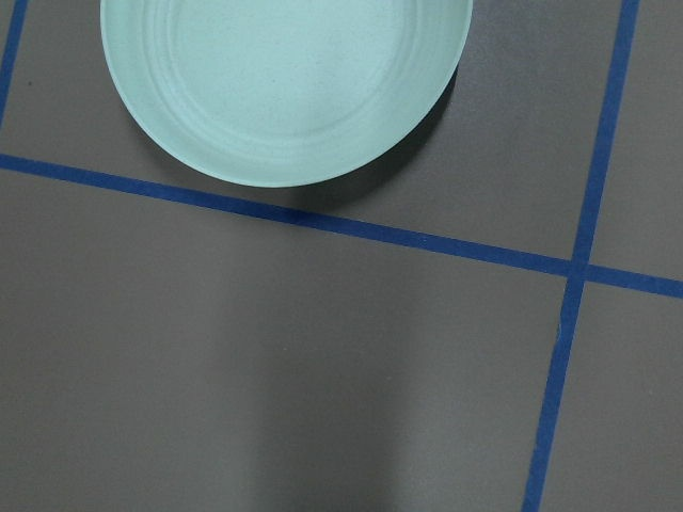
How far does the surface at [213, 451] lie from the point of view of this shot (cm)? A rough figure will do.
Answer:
32
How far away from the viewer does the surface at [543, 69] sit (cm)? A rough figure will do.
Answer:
30
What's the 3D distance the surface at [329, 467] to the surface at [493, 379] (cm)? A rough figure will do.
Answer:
12
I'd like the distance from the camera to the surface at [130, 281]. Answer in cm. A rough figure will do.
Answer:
33
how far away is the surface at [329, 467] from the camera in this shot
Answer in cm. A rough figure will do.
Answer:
31
